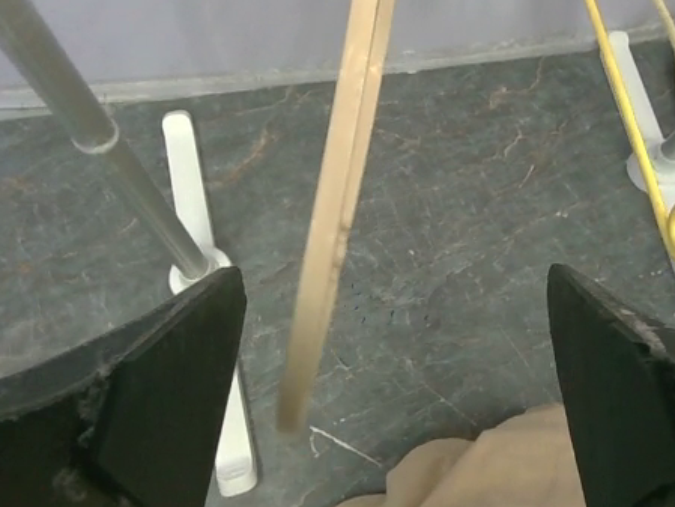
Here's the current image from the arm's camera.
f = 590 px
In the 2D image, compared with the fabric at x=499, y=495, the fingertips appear higher.
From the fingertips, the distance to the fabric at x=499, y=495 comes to 10 inches.
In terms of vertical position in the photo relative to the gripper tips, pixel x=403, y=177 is further up.
